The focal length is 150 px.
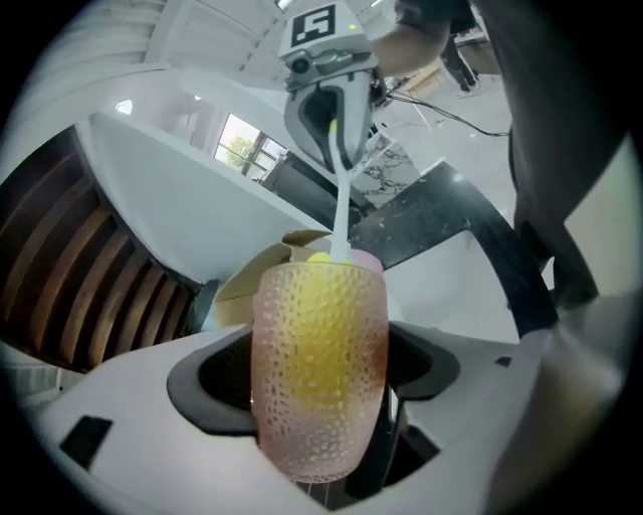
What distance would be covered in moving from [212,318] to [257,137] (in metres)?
6.427

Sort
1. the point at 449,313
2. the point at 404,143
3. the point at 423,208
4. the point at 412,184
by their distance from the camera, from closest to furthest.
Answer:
the point at 449,313 < the point at 423,208 < the point at 412,184 < the point at 404,143

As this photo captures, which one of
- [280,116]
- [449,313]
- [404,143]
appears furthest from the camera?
[404,143]

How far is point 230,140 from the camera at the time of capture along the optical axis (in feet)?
15.491

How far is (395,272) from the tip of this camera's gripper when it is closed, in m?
0.442

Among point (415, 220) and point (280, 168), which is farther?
point (280, 168)

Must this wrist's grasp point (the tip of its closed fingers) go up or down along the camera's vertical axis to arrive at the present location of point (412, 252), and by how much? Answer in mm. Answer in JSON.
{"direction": "up", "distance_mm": 53}

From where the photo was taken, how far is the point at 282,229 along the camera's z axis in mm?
892

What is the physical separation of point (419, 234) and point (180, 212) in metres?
1.343

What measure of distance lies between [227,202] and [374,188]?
3.473 ft

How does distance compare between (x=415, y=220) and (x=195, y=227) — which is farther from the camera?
(x=195, y=227)

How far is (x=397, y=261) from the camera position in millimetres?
439

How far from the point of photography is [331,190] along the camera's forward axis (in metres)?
1.499

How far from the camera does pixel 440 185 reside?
402mm

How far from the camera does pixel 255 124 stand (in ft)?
3.419

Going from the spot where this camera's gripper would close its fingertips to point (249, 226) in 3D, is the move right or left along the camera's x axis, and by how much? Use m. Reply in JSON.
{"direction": "left", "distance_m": 0.443}

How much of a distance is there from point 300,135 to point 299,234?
0.269 m

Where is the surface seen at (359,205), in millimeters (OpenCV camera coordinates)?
(453, -534, 1640)

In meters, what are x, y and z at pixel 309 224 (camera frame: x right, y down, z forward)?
(-0.055, -0.166, 0.882)

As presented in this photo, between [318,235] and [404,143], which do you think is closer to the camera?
[318,235]

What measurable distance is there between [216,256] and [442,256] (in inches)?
59.69

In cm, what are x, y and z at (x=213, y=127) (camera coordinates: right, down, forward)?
(-404.1, -480.7, 403.9)

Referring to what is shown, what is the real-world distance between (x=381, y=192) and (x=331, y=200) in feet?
1.512

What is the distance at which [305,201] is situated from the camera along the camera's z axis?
108.0 cm

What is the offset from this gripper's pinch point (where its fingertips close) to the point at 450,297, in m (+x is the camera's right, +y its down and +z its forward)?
(0.338, 0.064, 0.205)

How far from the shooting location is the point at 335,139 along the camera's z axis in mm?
104

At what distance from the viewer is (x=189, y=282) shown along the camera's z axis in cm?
167.2
